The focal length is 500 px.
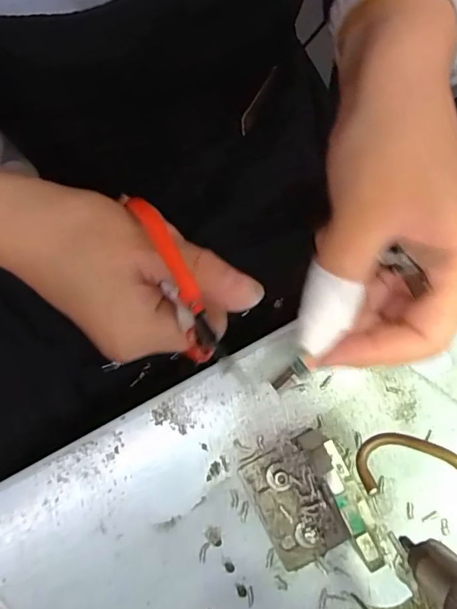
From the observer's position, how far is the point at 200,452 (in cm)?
23.3

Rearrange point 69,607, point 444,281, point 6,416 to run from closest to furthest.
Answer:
point 444,281 < point 69,607 < point 6,416

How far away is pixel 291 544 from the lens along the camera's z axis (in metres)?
0.227

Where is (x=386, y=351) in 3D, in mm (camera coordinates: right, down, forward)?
(56, 17, 179)

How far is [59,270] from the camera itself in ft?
0.680

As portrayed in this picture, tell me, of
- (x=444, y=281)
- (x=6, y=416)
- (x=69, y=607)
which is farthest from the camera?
(x=6, y=416)

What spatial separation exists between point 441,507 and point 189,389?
0.128 metres

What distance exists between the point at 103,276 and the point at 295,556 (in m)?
0.151

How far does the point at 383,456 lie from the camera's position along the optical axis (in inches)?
9.23

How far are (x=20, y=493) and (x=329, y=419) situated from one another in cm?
14.6

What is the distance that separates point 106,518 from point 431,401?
0.527ft

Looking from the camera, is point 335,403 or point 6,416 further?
point 6,416

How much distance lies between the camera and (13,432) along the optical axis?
0.448 metres

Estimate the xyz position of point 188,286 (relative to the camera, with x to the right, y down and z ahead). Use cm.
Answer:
(-1.5, -0.7, 18.7)

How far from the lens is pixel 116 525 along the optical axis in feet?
0.749

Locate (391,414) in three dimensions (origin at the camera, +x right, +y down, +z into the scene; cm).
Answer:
(7.7, 5.2, 23.7)

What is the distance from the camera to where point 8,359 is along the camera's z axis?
0.439 meters

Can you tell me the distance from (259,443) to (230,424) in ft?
0.054

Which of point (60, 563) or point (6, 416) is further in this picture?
point (6, 416)

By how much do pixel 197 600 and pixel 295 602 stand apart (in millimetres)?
44

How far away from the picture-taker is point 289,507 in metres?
0.228

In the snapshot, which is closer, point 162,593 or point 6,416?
point 162,593

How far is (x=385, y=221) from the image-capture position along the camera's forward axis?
0.566 ft
